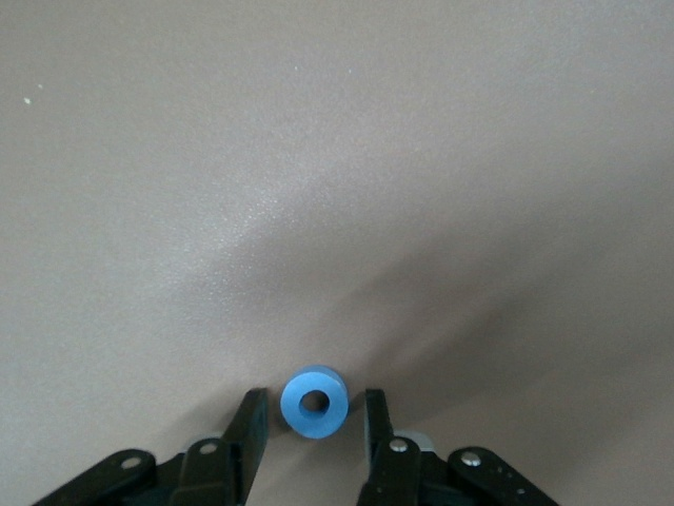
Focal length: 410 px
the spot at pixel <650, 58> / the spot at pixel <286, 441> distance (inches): 8.0
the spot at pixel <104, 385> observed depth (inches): 6.2
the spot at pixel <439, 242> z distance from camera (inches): 6.1
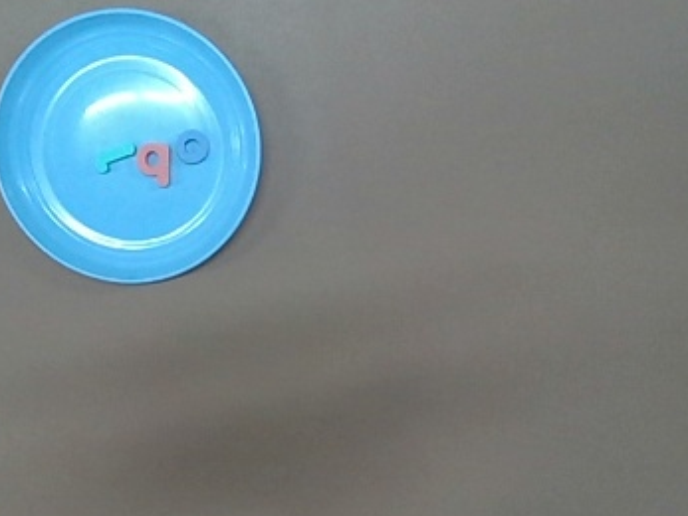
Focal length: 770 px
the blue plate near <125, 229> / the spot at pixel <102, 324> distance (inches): 3.2
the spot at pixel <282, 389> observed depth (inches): 24.7
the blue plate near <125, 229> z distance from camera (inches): 23.1
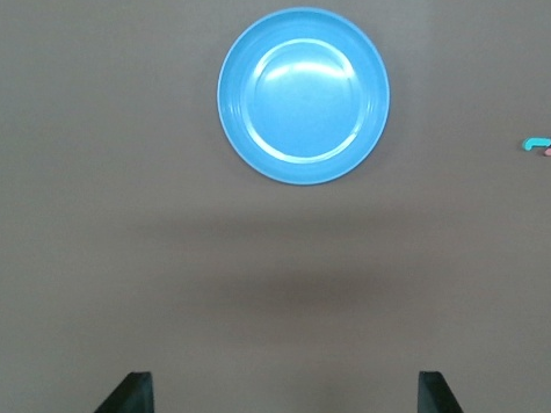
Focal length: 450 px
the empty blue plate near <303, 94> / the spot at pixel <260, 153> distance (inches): 3.4
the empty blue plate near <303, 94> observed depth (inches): 21.0
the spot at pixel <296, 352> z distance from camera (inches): 23.9
